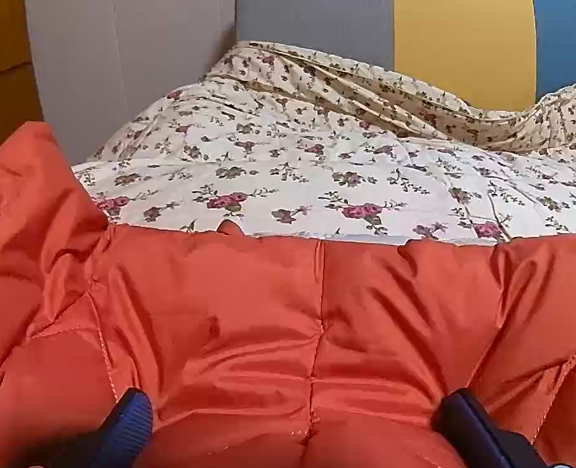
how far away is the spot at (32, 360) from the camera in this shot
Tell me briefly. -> Roughly 101 millimetres.
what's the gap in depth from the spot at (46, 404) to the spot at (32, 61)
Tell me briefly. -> Approximately 1166 millimetres.
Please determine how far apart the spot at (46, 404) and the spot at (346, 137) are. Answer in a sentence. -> It comes to 564 millimetres.
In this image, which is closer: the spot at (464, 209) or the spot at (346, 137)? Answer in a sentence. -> The spot at (464, 209) is closer.
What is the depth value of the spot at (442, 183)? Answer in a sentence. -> The depth is 333 millimetres.
